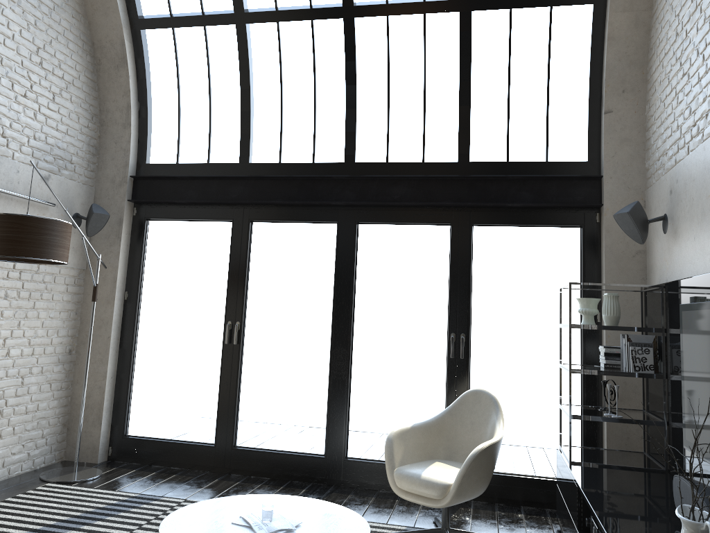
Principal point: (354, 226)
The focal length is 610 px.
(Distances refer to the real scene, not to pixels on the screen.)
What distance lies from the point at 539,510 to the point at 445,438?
3.62 feet

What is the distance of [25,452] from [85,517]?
1.39 meters

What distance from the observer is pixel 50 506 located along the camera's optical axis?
4231 millimetres

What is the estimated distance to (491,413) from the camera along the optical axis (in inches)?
168

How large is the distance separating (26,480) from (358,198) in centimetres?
352

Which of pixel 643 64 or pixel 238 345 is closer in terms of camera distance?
pixel 643 64

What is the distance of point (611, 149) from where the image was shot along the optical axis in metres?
4.96

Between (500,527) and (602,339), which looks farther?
(602,339)

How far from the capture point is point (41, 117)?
518cm

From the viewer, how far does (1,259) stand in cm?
418

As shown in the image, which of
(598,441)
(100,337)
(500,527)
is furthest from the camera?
(100,337)

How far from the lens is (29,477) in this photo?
4942 mm

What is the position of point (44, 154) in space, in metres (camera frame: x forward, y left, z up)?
(5.24, 2.65, 0.62)

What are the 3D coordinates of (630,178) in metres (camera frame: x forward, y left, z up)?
(4.90, -2.20, 0.38)

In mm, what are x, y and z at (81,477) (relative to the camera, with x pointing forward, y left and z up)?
(4950, 2206, -2025)

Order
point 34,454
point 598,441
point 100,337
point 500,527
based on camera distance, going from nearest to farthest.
1. point 500,527
2. point 598,441
3. point 34,454
4. point 100,337

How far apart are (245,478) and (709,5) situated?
15.9ft

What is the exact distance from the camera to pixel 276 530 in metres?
3.09

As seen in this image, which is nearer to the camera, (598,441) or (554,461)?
(598,441)

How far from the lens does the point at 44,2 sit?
5192 millimetres

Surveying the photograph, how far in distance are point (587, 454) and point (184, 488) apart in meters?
3.05

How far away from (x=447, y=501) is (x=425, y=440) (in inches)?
26.0

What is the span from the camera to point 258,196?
222 inches
